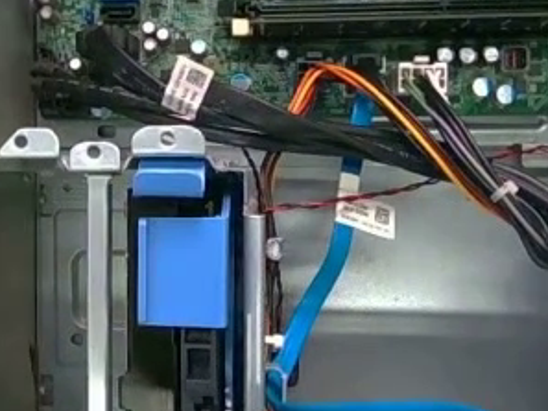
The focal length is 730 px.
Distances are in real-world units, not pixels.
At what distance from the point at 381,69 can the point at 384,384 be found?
5.52 inches

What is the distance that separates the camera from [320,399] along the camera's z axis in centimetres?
34.1

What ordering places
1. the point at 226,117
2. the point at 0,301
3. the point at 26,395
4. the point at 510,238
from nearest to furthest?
the point at 226,117 → the point at 0,301 → the point at 26,395 → the point at 510,238

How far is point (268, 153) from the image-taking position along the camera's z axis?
264mm

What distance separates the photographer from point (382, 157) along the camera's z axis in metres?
0.264

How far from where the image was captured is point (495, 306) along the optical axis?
0.339 meters

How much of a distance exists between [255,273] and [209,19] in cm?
15.8

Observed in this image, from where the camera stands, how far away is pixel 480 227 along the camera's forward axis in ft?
1.106

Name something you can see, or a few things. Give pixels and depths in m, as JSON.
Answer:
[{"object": "disk", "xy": [179, 266], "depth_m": 0.175}]

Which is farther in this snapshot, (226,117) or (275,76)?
(275,76)

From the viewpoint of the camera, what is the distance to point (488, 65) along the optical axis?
31.1 cm

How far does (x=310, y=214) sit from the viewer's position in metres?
0.332

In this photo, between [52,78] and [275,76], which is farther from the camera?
[275,76]

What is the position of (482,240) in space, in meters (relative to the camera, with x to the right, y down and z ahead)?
(0.090, 0.015, 0.337)

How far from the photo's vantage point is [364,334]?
33.9cm

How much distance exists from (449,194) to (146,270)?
195mm

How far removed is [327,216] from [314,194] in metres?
0.014

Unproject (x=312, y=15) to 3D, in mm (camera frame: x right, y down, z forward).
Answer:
(16, -79, 305)
